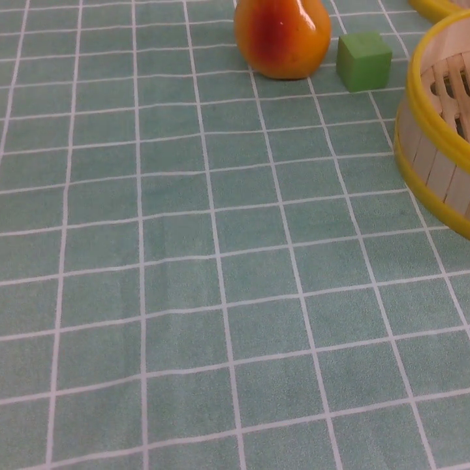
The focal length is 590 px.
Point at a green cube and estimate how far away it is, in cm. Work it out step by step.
Pixel: (364, 53)
Opposite edges: (364, 32), (364, 90)
Span in the image = 90 - 32 = 58 px
Real span ≈ 4.8 cm
Distance from the camera = focal length · real span / span in the image = 590 · 4.8 / 58 = 48.8 cm
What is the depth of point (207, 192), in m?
0.42
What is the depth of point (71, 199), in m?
0.41
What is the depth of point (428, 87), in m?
0.46
